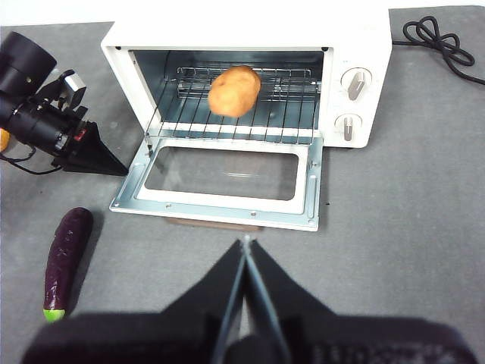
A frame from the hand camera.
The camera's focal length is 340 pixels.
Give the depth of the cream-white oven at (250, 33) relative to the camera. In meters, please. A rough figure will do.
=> 0.42
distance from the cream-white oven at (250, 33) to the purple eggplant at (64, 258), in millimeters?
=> 374
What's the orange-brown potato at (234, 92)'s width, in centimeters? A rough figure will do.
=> 7
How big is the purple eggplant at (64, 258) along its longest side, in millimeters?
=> 153
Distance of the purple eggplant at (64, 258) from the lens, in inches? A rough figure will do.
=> 18
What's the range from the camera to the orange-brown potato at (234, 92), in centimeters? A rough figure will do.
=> 48
